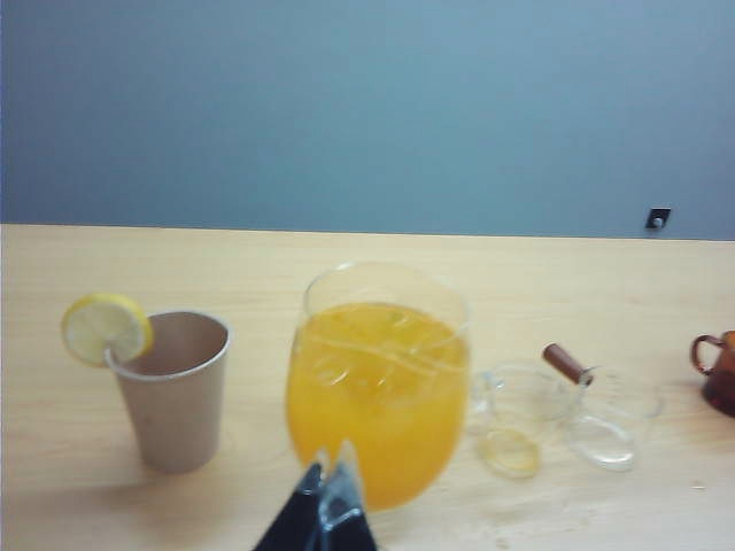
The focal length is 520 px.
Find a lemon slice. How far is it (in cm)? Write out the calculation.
Position in the image: (106, 328)
Edge pixels: (63, 338), (149, 318)
Span in the image = √((149 - 63)² + (338 - 318)²) = 88 px
True span ≈ 5.3 cm
Depth = focal length · true span / span in the image = 520 · 5.3 / 88 = 31.3 cm
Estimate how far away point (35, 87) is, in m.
1.59
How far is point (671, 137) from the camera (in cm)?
202.3
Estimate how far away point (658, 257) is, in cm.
78.5
